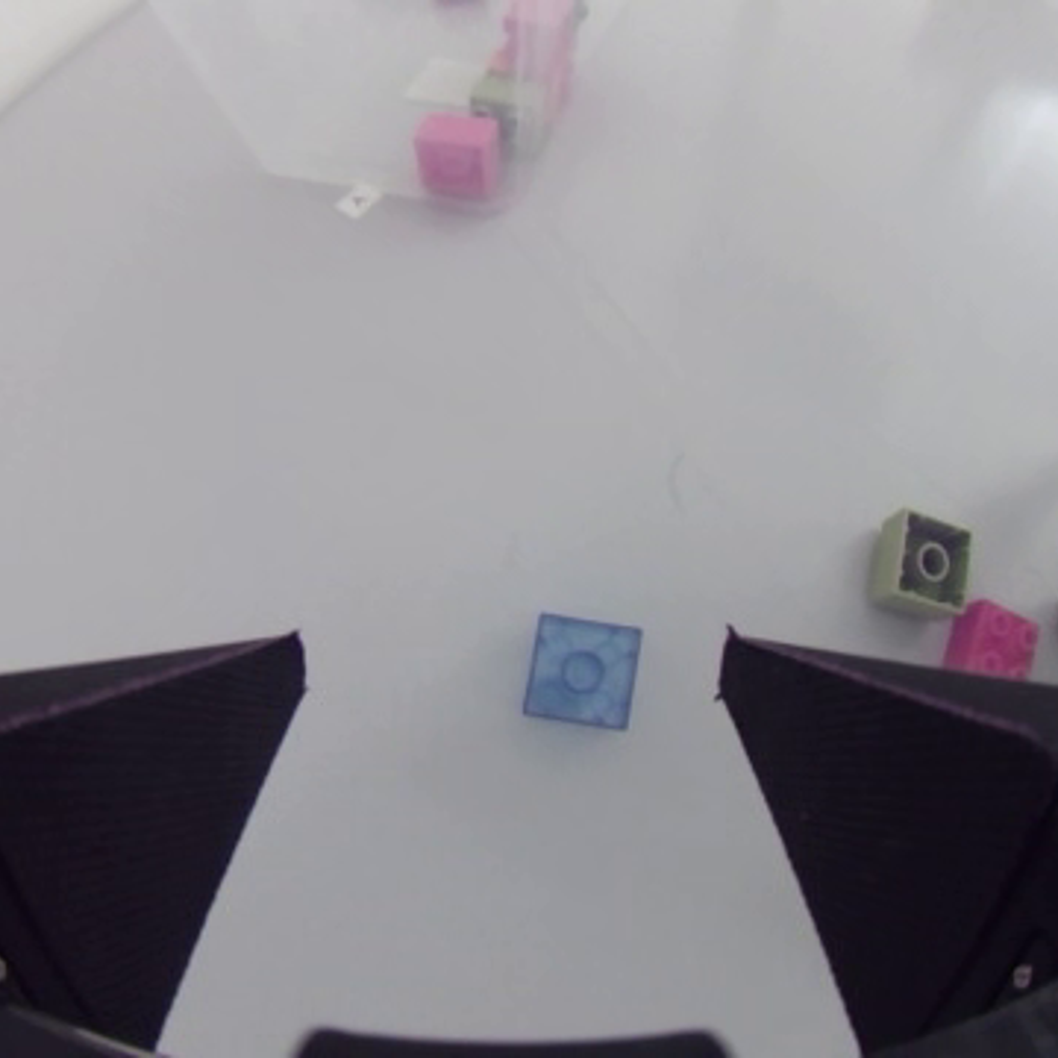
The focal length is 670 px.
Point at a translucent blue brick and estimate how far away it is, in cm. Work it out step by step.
Location: (586, 650)
Opposite edges: (574, 722), (591, 620)
Apparent size = √((591 − 574)² + (722 − 620)²) = 103 px
True size ≈ 3.1 cm
Distance = focal length × true size ÷ apparent size = 670 × 3.1 ÷ 103 = 20.2 cm
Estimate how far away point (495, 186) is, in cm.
27.5
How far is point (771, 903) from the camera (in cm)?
18.0
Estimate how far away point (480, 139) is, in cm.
24.5
